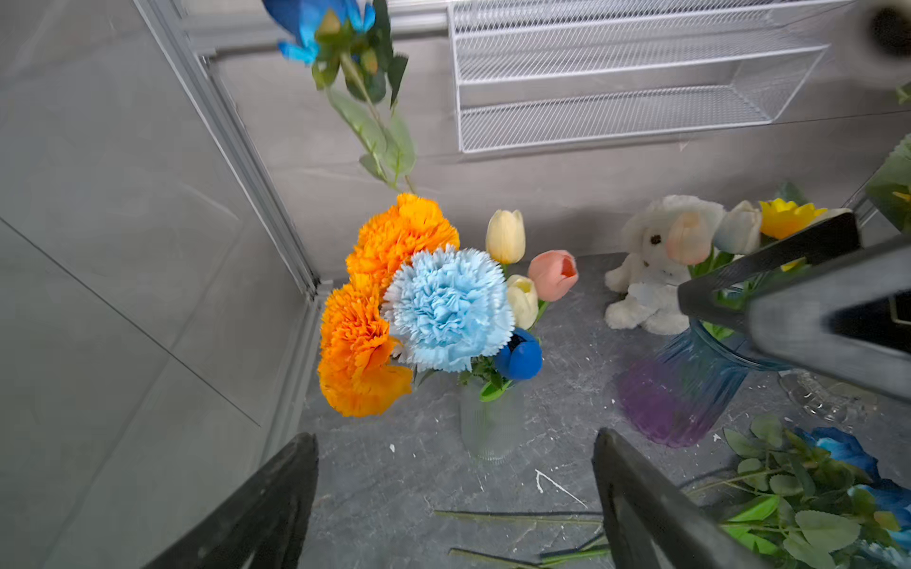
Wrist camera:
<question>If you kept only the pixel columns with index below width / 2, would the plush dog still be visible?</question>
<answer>no</answer>
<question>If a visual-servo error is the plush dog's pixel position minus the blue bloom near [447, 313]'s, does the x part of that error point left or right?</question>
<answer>right</answer>
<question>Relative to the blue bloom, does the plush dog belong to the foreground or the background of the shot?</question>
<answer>the background</answer>
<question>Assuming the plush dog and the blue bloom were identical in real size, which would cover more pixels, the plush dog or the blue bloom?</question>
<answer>the blue bloom</answer>
